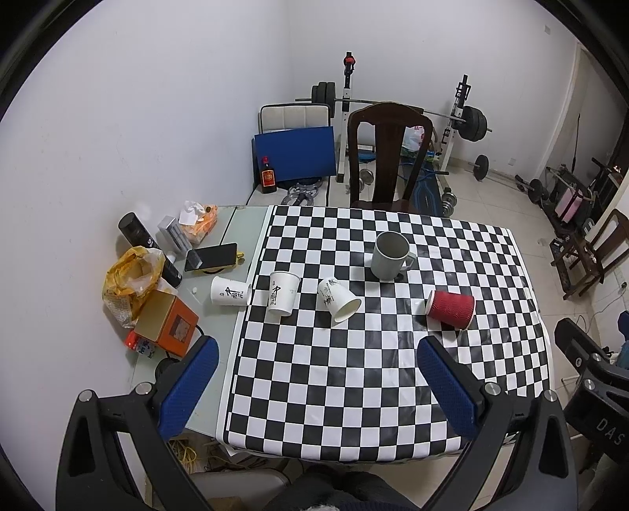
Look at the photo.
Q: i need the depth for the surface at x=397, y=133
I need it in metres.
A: 0.973 metres
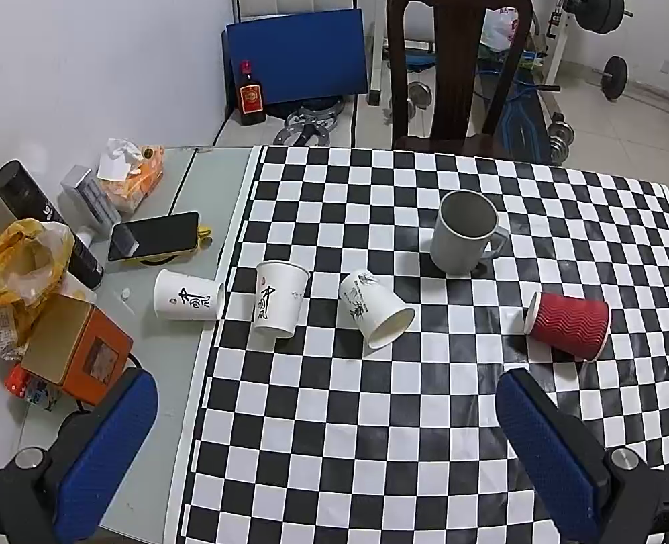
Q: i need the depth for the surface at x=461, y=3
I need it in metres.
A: 0.889 metres
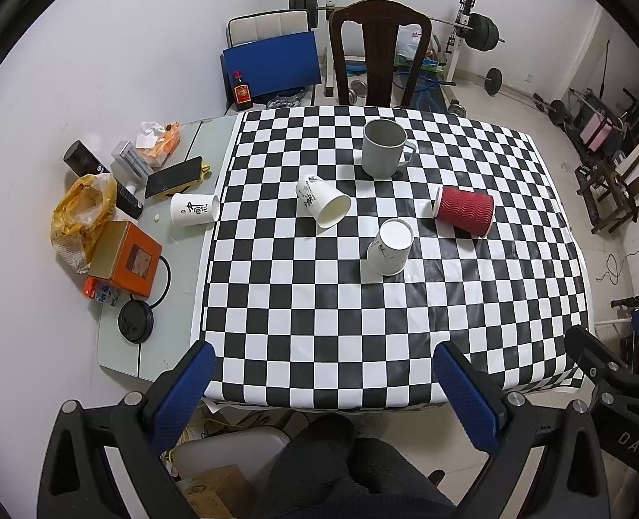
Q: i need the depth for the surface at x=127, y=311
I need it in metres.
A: 0.428 metres
